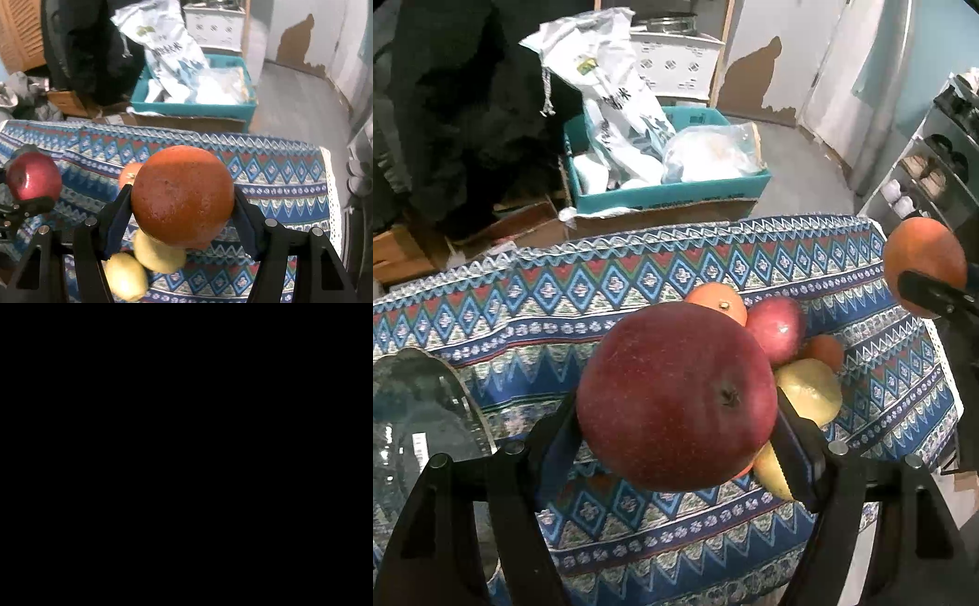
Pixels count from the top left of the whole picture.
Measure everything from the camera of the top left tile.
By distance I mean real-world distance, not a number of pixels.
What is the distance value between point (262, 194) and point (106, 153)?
0.319 metres

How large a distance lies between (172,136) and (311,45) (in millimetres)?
1554

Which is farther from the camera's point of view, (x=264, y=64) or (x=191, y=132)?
(x=264, y=64)

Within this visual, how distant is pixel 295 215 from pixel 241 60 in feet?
1.736

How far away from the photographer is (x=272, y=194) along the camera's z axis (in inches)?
11.19

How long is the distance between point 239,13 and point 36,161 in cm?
66.0

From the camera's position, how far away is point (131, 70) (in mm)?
545

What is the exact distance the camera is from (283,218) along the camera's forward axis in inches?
10.12

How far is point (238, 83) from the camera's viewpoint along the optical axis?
0.394 metres

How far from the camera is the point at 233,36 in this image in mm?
512

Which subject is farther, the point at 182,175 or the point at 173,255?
the point at 173,255

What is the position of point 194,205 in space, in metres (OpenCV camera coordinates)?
(0.004, 0.027, 0.083)

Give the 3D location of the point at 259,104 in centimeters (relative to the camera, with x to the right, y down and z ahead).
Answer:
(44.8, -28.4, 96.3)

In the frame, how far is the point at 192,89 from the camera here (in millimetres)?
478

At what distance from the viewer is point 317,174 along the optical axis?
0.275m

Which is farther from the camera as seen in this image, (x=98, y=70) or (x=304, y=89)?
(x=304, y=89)

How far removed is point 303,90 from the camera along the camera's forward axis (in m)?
1.045
